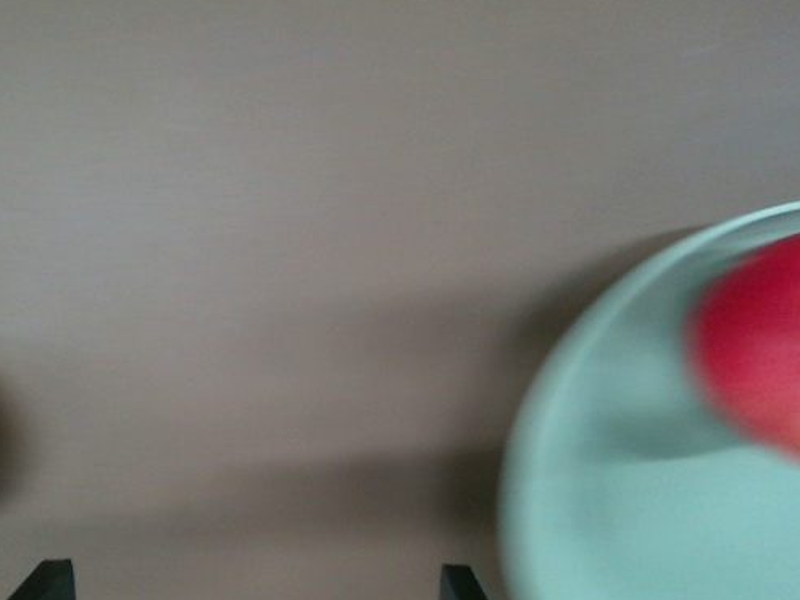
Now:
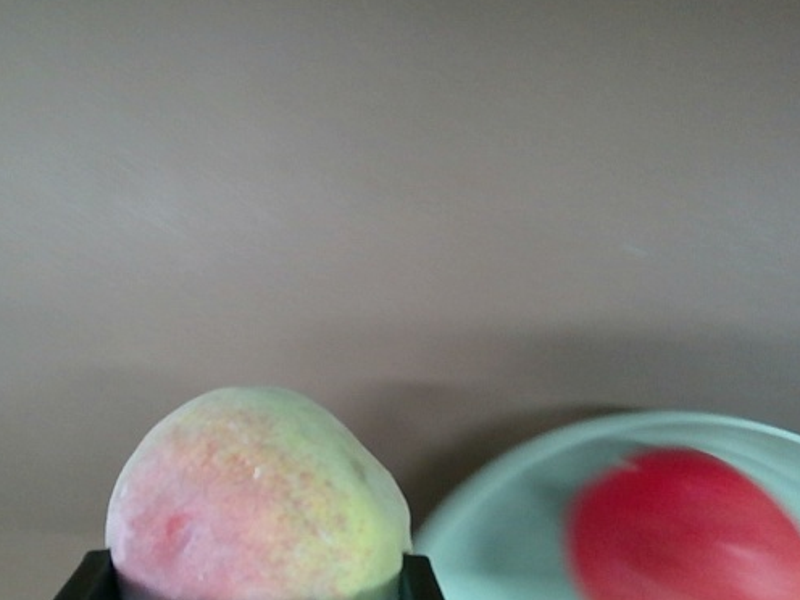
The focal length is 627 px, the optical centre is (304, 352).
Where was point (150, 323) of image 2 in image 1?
[180, 241]
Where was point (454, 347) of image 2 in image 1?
[512, 202]
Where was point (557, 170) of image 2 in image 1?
out of view
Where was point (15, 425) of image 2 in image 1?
[51, 383]
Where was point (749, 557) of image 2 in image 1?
out of view
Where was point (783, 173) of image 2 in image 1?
out of view
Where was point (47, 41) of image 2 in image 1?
out of view
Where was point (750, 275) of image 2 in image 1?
out of view
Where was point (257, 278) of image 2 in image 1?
[287, 168]
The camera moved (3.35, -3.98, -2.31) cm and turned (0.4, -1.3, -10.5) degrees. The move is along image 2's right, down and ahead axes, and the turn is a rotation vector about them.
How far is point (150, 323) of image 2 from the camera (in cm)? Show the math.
Match in image 1: (180, 241)
Lens distortion: small
Corrected for the turn = (180, 241) rotated by (-0.4, 1.3, 10.5) degrees = (217, 227)
Shift in y = 227 - 323 = -96 px
Pixels from centre = 227 - 352 = -125 px
Depth = (focal length · move down - pixels from centre · move ahead) / shift = (627 · (-3.98) - (-125) · (-2.31)) / (-96) = (-2495.46 - 288.75) / (-96) = -2784.21 / (-96) = 29.0 cm
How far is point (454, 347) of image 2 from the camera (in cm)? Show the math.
Match in image 1: (512, 202)
Lens distortion: small
Corrected for the turn = (512, 202) rotated by (-0.4, 1.3, 10.5) degrees = (551, 247)
Shift in y = 247 - 347 = -100 px
Pixels from centre = 247 - 352 = -105 px
Depth = (focal length · move down - pixels from centre · move ahead) / shift = (627 · (-3.98) - (-105) · (-2.31)) / (-100) = (-2495.46 - 242.55) / (-100) = -2738.01 / (-100) = 27.4 cm
